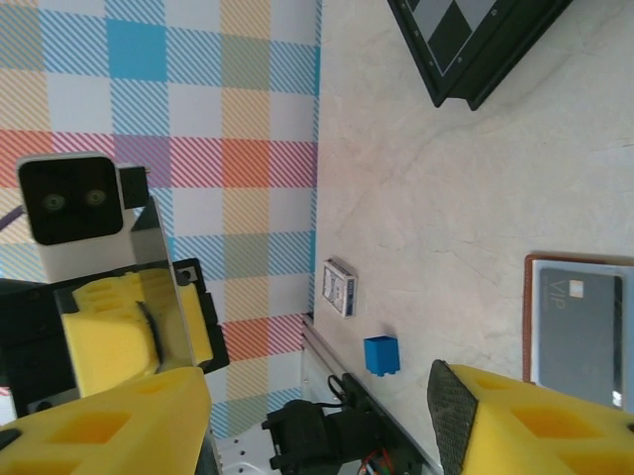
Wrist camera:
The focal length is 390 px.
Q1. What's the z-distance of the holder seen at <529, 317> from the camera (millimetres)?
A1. around 293 millimetres

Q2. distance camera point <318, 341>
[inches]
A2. around 28.7 inches

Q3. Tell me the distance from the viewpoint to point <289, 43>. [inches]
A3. around 27.7 inches

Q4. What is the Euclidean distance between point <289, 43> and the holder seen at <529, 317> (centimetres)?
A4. around 62.1 centimetres

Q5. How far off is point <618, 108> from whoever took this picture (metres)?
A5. around 0.234 metres

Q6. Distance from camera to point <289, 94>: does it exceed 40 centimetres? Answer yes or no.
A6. yes

